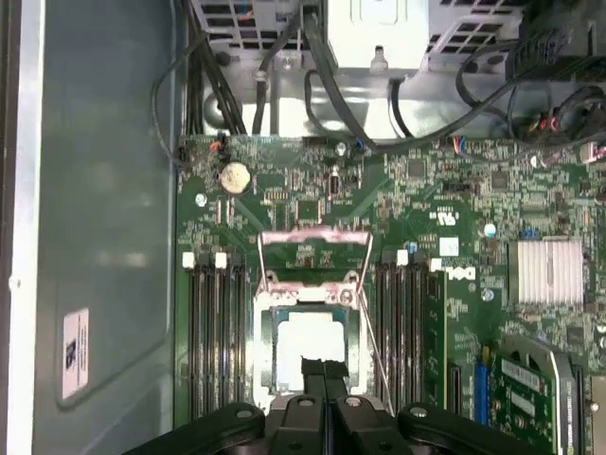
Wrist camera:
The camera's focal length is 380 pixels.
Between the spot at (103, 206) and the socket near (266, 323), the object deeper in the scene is the socket near (266, 323).
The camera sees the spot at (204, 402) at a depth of 9.8 inches.
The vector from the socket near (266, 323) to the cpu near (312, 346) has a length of 1.3 inches.
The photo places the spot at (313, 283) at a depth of 10.0 inches.
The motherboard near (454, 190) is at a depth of 10.1 inches.
